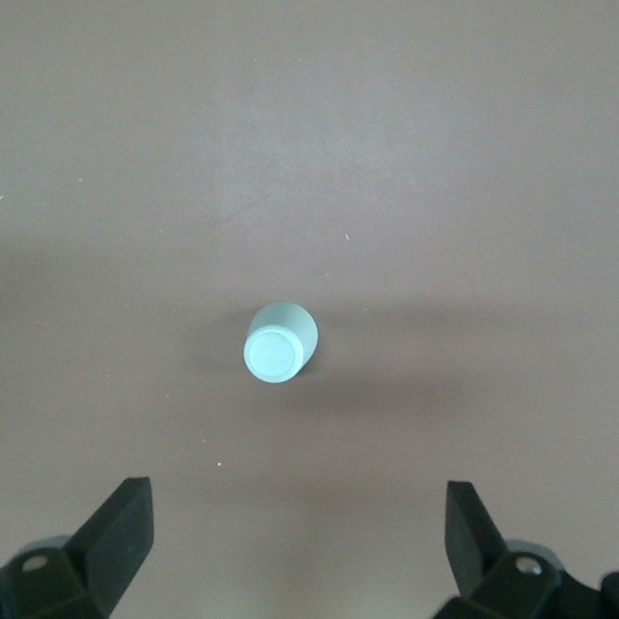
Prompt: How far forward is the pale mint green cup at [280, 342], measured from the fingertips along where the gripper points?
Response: It's 30.0 cm.

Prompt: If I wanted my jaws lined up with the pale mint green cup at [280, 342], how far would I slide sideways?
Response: Probably 3.9 cm left.

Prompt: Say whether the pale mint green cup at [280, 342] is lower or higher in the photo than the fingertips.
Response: The pale mint green cup at [280, 342] is higher in the photo.

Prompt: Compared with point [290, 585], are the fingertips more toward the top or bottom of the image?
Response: The fingertips are closer to the top edge than point [290, 585].

